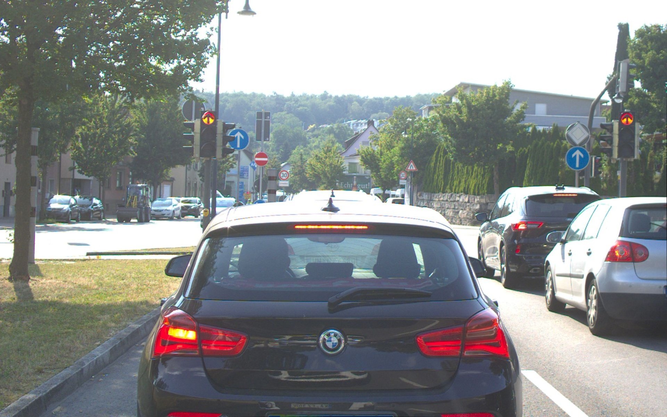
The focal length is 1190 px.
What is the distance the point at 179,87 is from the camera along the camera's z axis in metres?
16.9

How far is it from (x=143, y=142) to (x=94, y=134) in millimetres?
3832

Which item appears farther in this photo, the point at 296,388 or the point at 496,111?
the point at 496,111

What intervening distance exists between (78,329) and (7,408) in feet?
14.4

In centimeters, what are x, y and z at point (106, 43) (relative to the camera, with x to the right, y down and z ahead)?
(-302, -214, 1595)

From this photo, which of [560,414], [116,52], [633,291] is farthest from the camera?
[116,52]

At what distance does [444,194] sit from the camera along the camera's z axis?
3080 inches

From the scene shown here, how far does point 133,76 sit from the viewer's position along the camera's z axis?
17.0 metres

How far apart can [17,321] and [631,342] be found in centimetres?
642

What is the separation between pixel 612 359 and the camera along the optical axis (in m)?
10.9

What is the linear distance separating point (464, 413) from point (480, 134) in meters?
57.0

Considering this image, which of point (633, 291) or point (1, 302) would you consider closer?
point (633, 291)

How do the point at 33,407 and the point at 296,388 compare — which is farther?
the point at 33,407

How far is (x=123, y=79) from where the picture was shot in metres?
16.9

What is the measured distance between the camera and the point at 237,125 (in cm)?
2883

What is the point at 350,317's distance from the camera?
4881 mm

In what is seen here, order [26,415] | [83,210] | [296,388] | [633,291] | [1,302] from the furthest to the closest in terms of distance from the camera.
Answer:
[83,210]
[1,302]
[633,291]
[26,415]
[296,388]

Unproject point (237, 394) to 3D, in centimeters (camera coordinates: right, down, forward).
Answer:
(-39, 79, 496)

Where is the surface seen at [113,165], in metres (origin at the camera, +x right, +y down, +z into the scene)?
(-14.02, -2.50, 76.71)

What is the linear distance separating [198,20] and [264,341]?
13.3 meters

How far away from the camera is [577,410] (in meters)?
8.31

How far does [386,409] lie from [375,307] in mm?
416

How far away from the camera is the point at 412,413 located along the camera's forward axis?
4.77 m
